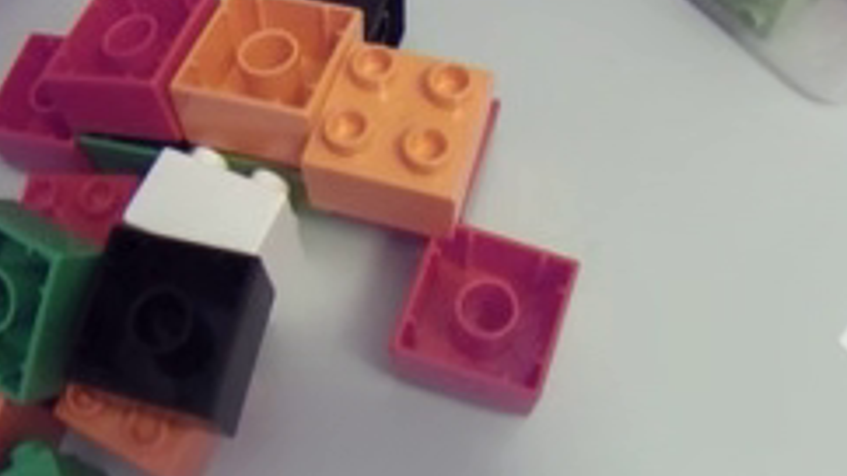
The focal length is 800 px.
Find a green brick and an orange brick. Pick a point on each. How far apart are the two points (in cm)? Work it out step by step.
Green brick: at (15, 260), depth ≈ 13.6 cm
Orange brick: at (390, 162), depth ≈ 14.8 cm
Difference in the image plane ≈ 7.9 cm
Depth difference = 14.8 - 13.6 = 1.2 cm
Total distance = √(difference in the image plane² + depth difference²) = √(7.9² + 1.2²) = 8.0 cm
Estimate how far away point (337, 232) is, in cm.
18.8
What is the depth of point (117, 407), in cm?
14.7
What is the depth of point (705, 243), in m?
0.200
